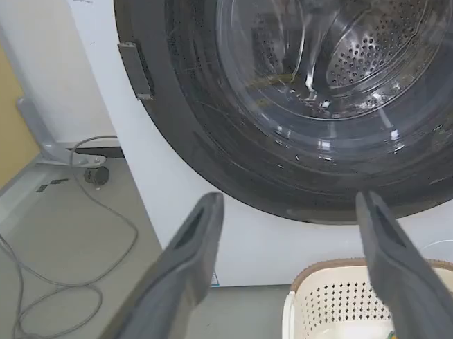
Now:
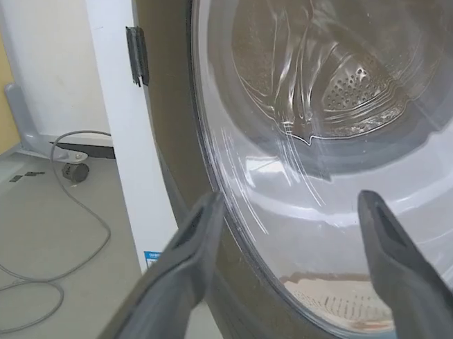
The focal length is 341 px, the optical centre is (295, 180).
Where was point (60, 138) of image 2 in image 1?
[78, 145]
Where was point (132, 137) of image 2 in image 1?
[142, 146]
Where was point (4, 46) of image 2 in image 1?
[9, 61]
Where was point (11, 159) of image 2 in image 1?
[34, 170]
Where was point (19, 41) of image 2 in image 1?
[22, 54]
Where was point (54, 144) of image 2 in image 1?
[72, 151]
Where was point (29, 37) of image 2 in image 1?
[31, 49]
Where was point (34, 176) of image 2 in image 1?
[58, 184]
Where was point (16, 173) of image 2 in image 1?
[41, 182]
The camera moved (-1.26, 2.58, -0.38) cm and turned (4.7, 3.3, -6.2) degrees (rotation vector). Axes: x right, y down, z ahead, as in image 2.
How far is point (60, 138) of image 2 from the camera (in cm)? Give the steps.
Match in image 1: (78, 145)
Lens distortion: small
Without the rotation = (78, 145) rotated by (-4.7, -3.3, 6.2) degrees = (55, 147)
Shift in y = 147 - 138 = 9 px, too small to triangulate
Depth by eye ≈ 102.5 cm
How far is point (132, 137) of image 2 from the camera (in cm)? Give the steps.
Match in image 1: (142, 146)
Lens distortion: small
Without the rotation = (142, 146) rotated by (-4.7, -3.3, 6.2) degrees = (122, 156)
Shift in y = 156 - 137 = 19 px
Pixels from centre = 156 - 180 = -24 px
Depth = (focal length · move down - pixels from centre · move ahead) / shift = (341 · 2.58 - (-24) · (-0.38)) / 19 = (879.78 - 9.12) / 19 = 870.66 / 19 = 45.8 cm
